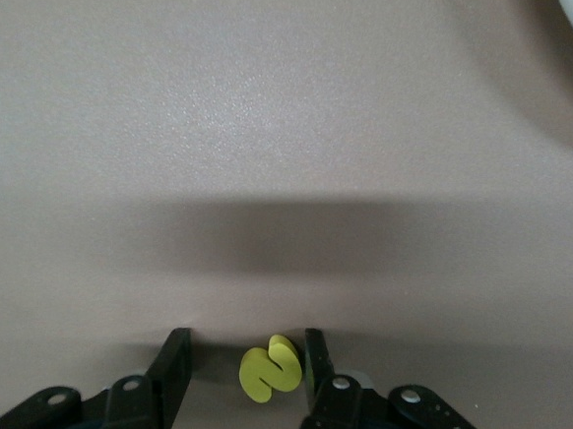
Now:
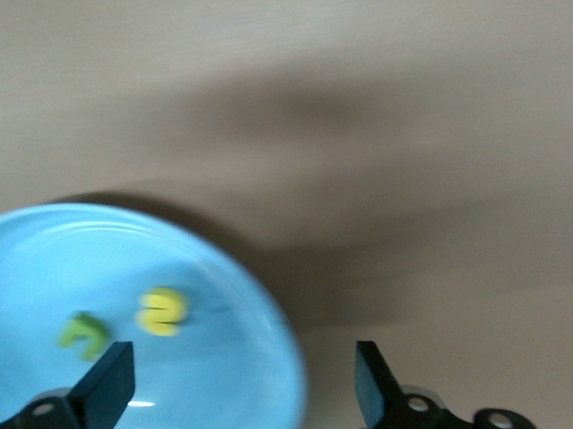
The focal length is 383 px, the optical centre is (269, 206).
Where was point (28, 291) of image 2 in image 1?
out of view
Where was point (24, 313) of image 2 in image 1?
out of view
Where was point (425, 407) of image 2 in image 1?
on the gripper
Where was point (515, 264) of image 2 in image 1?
out of view
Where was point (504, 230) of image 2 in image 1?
out of view
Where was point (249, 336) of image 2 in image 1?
out of view
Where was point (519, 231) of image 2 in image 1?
out of view
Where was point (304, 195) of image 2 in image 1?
out of view
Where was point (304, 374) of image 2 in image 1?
out of view
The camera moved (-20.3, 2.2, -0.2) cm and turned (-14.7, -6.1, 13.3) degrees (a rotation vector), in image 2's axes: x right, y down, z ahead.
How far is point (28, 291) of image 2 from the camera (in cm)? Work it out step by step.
Same point in image 1: out of view, so can't triangulate
Depth: about 20.0 cm
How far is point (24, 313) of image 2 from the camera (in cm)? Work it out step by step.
Same point in image 1: out of view, so can't triangulate
Depth: about 20.5 cm
